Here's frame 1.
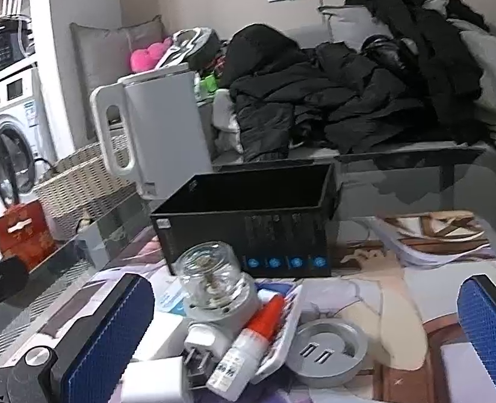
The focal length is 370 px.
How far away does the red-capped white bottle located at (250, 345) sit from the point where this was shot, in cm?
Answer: Around 23.0 centimeters.
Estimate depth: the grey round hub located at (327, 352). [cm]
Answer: Roughly 22.3 centimeters from the viewpoint.
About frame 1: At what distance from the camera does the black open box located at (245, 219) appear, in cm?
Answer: 31.6 centimeters.
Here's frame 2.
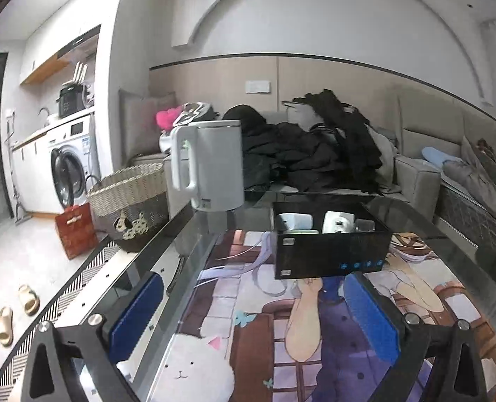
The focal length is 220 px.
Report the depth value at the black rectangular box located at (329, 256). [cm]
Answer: 26.5 centimeters, roughly.
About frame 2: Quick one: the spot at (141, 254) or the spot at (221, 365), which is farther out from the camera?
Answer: The spot at (141, 254) is the farther one.
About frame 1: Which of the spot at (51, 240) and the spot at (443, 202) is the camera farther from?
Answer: The farther one is the spot at (51, 240).
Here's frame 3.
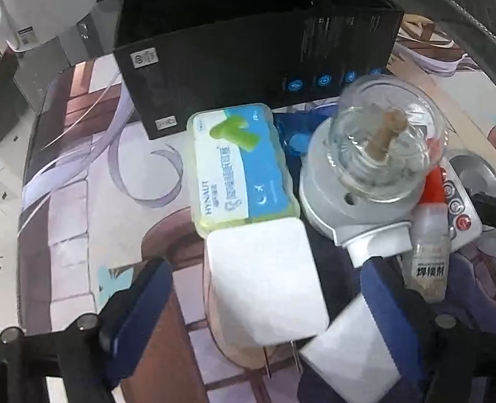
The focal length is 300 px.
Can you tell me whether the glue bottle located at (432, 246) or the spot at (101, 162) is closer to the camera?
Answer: The glue bottle located at (432, 246) is closest.
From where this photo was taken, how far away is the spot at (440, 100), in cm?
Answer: It's about 19.7 centimeters away.
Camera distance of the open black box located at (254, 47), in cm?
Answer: Somewhere near 14.2 centimeters.
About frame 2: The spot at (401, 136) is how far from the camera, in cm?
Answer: Around 119.4 centimeters.
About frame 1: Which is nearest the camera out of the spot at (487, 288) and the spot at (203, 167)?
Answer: The closer one is the spot at (487, 288).
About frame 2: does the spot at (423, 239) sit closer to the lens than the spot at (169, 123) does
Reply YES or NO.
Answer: YES
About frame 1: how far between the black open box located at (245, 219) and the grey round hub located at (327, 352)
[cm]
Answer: roughly 13.5 centimeters
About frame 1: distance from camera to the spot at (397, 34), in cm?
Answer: Somewhere near 98.0 centimeters.
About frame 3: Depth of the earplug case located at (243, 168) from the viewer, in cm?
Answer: I'd say 15.2 centimeters.
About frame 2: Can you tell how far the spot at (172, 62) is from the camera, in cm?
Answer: That's 137.7 centimeters.
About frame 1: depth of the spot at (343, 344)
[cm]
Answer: Approximately 22.6 centimeters.
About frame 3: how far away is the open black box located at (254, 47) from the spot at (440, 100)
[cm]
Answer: It comes to 16.3 centimeters.
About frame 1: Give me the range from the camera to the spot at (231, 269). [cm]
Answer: Approximately 25.5 centimeters.
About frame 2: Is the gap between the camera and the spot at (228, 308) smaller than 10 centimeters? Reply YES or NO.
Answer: NO
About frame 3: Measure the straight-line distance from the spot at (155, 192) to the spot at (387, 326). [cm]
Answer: Somewhere around 13.7 centimeters.
